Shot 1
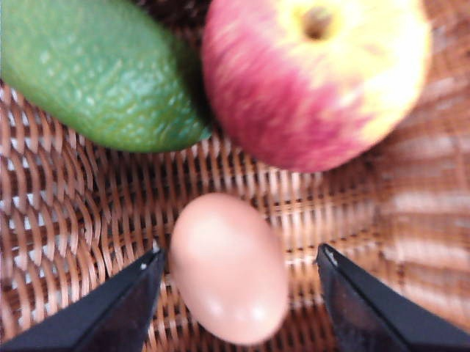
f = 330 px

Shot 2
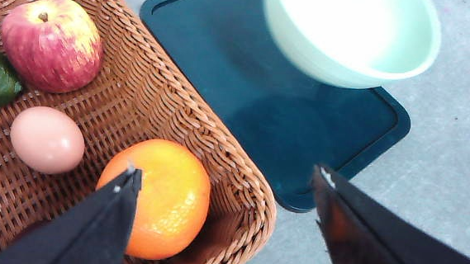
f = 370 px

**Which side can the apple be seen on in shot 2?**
Left

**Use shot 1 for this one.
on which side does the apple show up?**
Right

